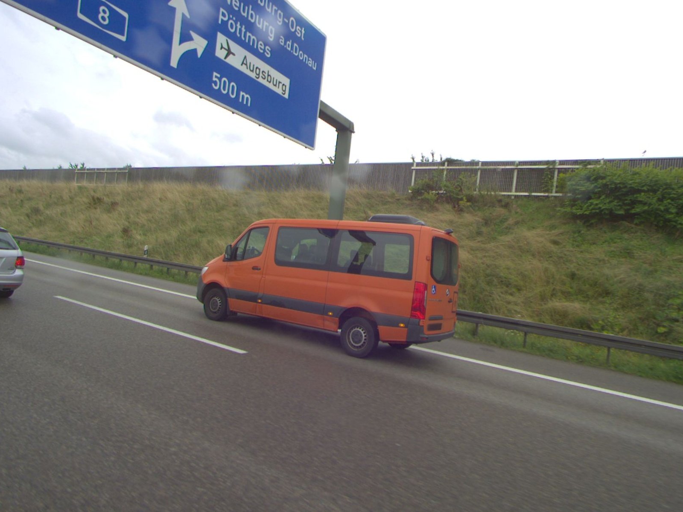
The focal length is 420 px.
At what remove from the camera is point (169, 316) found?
30.2 ft

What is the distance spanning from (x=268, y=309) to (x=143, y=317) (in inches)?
98.6

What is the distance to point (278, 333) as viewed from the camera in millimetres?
8623

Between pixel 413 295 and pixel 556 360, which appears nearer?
pixel 413 295

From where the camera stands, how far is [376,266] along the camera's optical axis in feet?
24.0

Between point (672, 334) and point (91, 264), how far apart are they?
24882 millimetres

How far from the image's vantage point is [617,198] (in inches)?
712

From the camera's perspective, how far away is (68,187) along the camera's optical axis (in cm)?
4727

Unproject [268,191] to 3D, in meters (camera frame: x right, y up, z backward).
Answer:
(-5.75, 4.85, -33.50)

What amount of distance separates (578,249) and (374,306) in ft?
43.2

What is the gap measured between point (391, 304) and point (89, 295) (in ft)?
26.7

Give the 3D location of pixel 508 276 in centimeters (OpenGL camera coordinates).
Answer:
(647, -78, -1614)

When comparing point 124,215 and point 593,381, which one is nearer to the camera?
point 593,381

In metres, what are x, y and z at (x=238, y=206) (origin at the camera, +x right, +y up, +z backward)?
(-7.37, 3.42, -30.68)

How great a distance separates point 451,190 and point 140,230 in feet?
73.9

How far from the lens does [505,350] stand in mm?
10352

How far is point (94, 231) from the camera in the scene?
3348 centimetres

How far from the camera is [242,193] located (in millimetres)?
33317

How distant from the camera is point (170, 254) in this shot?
84.2 feet

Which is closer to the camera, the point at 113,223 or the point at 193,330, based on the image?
the point at 193,330

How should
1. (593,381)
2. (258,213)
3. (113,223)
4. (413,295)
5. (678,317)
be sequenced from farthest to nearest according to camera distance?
(113,223)
(258,213)
(678,317)
(593,381)
(413,295)

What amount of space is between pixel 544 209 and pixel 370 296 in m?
16.9

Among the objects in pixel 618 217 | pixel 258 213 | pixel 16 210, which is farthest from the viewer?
pixel 16 210
